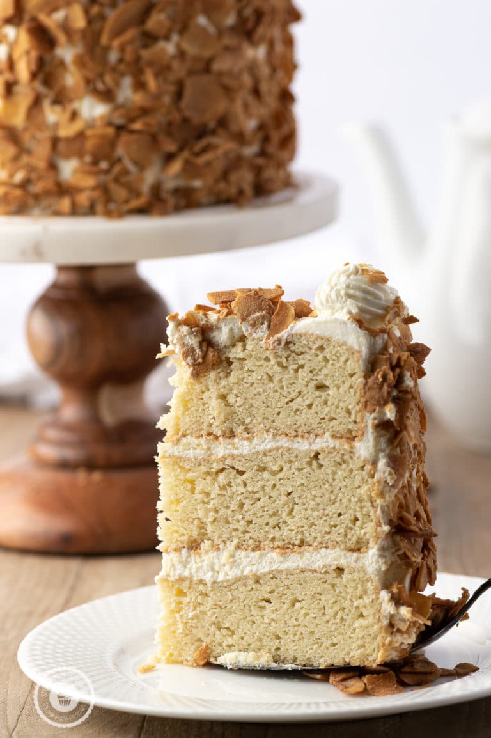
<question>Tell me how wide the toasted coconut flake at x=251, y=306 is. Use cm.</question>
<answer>around 1.7 centimeters</answer>
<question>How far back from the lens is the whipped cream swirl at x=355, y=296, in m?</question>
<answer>around 0.691 meters</answer>
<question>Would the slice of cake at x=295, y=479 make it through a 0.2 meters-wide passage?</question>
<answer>yes</answer>
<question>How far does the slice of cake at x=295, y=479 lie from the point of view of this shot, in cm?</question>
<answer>around 70.9 centimeters</answer>
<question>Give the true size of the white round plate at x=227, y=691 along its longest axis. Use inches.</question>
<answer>around 7.4 inches</answer>
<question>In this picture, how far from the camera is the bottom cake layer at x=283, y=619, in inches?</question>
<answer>around 28.4 inches</answer>
